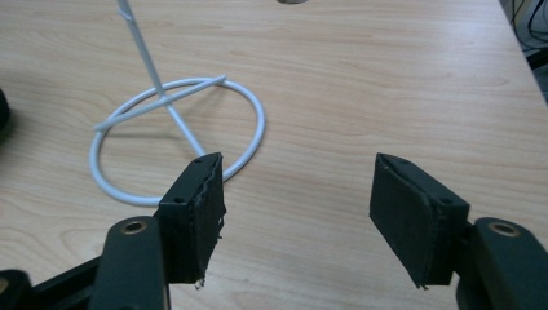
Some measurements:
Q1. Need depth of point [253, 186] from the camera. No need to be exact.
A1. 7 inches.

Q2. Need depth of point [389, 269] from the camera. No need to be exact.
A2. 6 inches.

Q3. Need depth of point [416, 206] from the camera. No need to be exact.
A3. 3 inches.

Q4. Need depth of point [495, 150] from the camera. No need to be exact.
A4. 7 inches.

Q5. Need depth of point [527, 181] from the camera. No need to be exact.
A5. 7 inches.

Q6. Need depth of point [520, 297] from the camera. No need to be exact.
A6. 2 inches.

